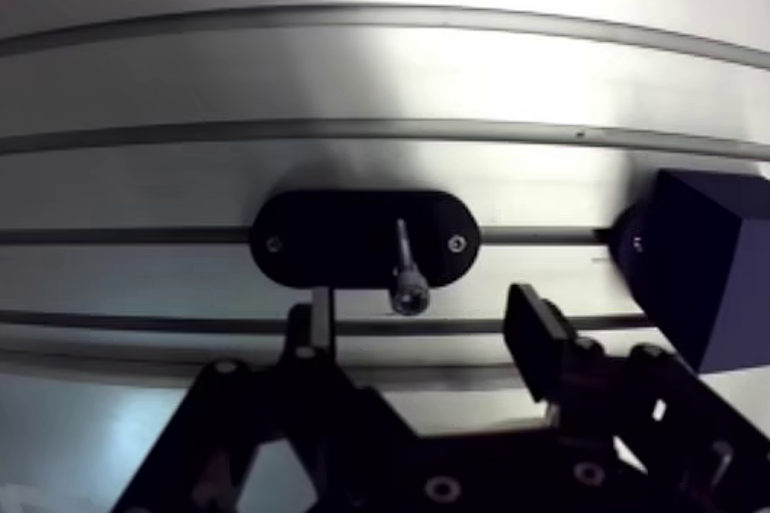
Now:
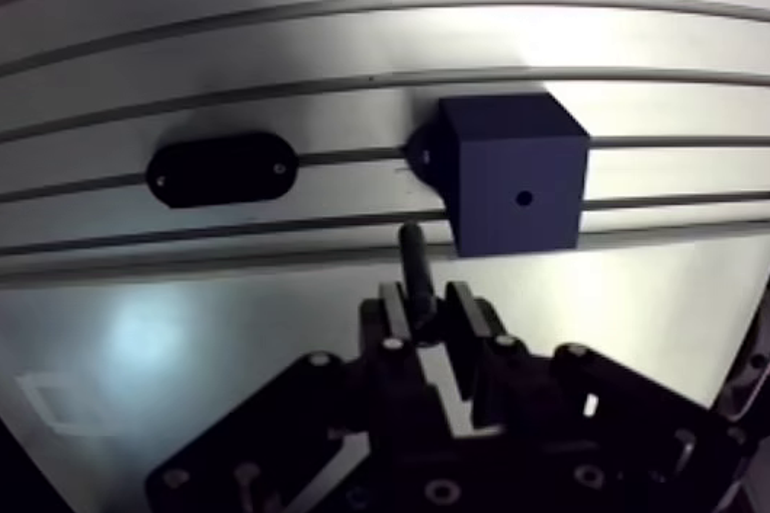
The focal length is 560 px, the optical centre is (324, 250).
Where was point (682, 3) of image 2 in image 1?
out of view
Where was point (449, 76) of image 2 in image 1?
[666, 143]
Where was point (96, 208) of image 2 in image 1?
[150, 273]
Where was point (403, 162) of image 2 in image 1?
[603, 249]
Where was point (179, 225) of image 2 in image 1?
[274, 313]
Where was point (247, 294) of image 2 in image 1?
hidden
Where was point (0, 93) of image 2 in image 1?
[35, 76]
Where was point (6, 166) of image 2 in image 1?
[21, 189]
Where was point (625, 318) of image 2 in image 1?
hidden
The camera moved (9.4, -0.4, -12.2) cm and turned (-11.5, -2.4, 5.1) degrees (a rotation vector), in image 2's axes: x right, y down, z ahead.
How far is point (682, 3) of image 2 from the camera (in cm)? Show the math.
Same point in image 1: out of view, so can't triangulate
Depth by eye ≈ 28.9 cm
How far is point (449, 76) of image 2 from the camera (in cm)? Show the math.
Same point in image 1: (666, 143)
Lens distortion: too large to triangulate
Depth by eye ≈ 33.5 cm
